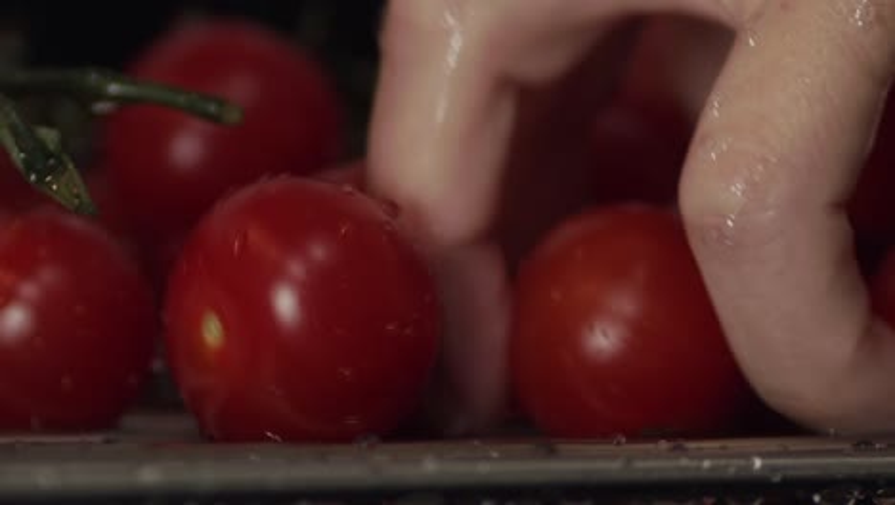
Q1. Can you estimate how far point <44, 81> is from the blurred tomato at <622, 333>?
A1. The distance separating the blurred tomato at <622, 333> and point <44, 81> is roughly 0.078 m.

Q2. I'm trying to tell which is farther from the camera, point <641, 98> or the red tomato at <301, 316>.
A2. Given point <641, 98> and the red tomato at <301, 316>, the farther one from the lens is point <641, 98>.

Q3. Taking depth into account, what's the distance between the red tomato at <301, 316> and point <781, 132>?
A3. As the crow flies, the red tomato at <301, 316> to point <781, 132> is 0.056 m.

